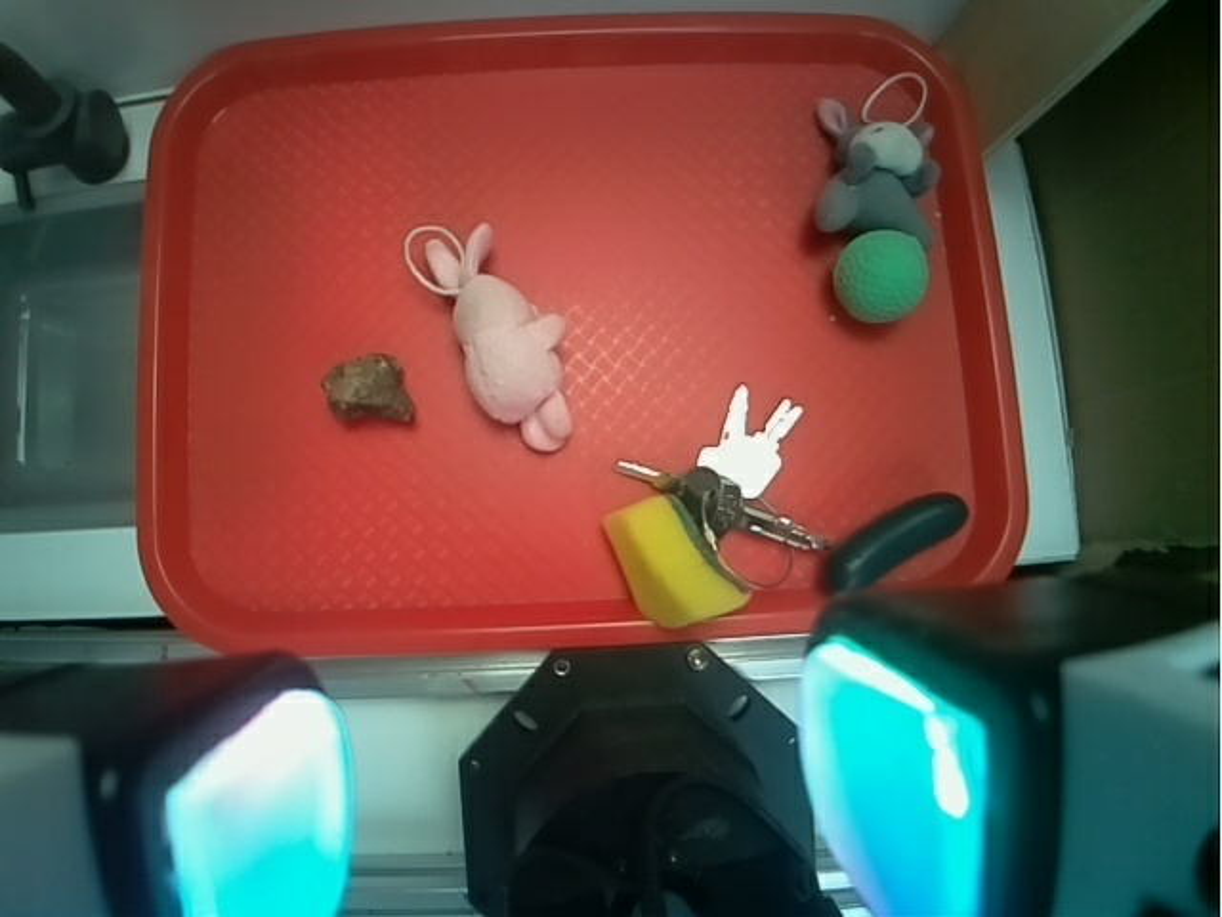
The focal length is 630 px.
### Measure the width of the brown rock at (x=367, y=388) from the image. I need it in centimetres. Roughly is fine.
Approximately 4 centimetres

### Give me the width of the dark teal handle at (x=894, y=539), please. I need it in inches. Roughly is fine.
Approximately 1 inch

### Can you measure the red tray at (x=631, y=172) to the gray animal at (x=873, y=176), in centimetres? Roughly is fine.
Approximately 12 centimetres

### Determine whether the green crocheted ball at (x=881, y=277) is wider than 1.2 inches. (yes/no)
Yes

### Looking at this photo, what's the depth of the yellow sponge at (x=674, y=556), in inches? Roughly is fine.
Approximately 11 inches

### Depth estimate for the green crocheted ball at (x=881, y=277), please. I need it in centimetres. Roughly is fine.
Approximately 28 centimetres

